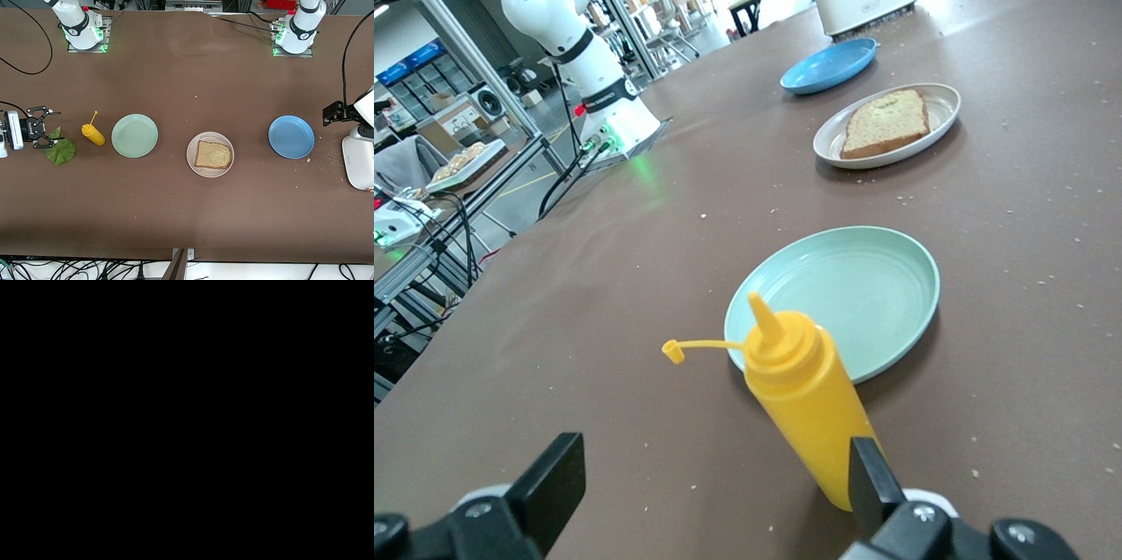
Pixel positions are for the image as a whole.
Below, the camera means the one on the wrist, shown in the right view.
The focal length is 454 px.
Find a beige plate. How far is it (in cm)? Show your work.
Location: (946, 106)
Endpoints: (814, 152), (961, 103)
Apparent size = sqrt((961 - 814)^2 + (152 - 103)^2) = 155 px
True size: about 19.5 cm
Depth = focal length * true size / apparent size = 454 * 19.5 / 155 = 57.1 cm
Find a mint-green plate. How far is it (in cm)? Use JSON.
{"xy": [842, 292], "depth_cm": 43.3}
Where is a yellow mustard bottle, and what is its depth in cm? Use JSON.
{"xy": [807, 409], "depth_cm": 21.2}
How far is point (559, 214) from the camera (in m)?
0.981
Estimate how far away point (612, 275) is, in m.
0.666
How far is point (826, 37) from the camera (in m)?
1.143
